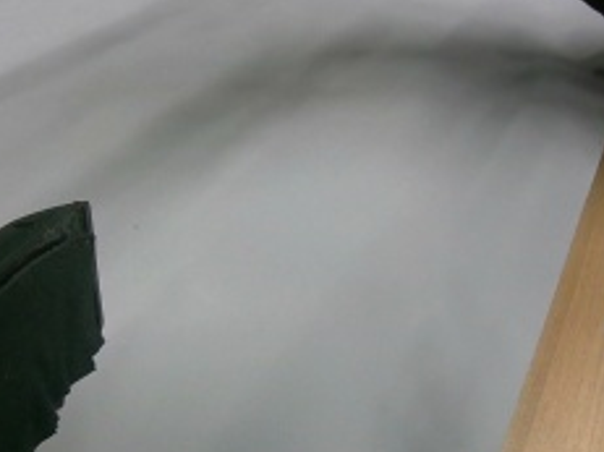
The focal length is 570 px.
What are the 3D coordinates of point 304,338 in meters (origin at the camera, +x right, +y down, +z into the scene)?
(0.001, 0.035, 0.181)

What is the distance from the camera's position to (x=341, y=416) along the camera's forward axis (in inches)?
6.44

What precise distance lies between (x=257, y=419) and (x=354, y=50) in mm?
220

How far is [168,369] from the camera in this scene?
16.9 centimetres

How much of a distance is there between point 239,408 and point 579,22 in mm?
340

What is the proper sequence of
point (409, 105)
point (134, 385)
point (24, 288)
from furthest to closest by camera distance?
point (409, 105)
point (134, 385)
point (24, 288)

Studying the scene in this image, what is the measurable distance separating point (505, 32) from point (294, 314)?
0.252m

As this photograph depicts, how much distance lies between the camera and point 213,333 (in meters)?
0.179

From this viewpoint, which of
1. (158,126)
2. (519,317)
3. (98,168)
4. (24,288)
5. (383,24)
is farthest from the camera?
(383,24)

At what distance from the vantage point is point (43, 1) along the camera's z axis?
1.076 ft

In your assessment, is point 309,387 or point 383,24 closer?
point 309,387

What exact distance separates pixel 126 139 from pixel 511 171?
0.552 ft

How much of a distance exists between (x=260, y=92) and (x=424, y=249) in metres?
0.119

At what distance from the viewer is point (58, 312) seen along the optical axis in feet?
0.265

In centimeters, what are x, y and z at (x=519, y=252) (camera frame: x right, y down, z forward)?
(8.3, 1.0, 21.6)

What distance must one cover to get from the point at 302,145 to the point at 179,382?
0.122 m

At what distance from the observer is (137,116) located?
0.840ft

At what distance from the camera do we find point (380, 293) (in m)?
0.196

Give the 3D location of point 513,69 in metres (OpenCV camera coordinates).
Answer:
(0.119, -0.088, 0.315)

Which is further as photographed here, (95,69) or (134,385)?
(95,69)

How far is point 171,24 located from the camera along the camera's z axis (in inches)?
12.56

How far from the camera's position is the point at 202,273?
0.196 meters
